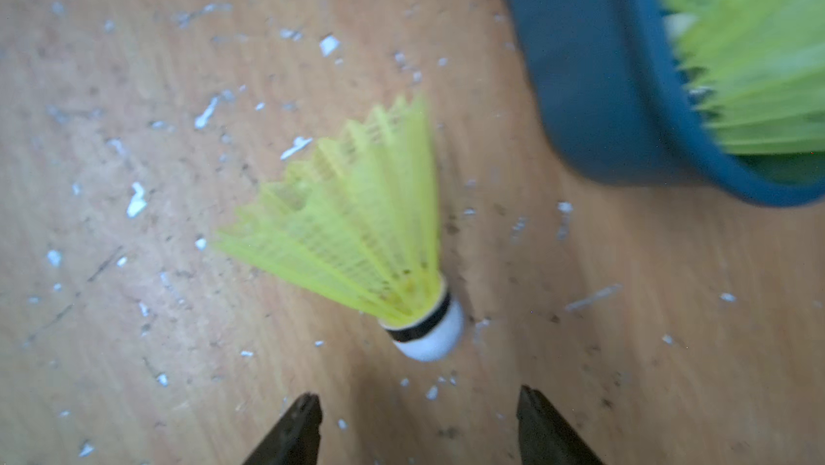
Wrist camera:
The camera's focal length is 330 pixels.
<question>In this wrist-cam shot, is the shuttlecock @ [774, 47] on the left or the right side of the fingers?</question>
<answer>The shuttlecock @ [774, 47]? right.</answer>
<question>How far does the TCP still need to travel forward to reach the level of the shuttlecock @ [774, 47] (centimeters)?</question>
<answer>Looks like 4.5cm.</answer>
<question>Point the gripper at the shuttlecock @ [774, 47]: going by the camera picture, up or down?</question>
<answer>Looks like up.</answer>
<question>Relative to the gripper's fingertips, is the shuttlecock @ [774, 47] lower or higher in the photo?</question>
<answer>In the photo, the shuttlecock @ [774, 47] appears higher than the gripper's fingertips.</answer>
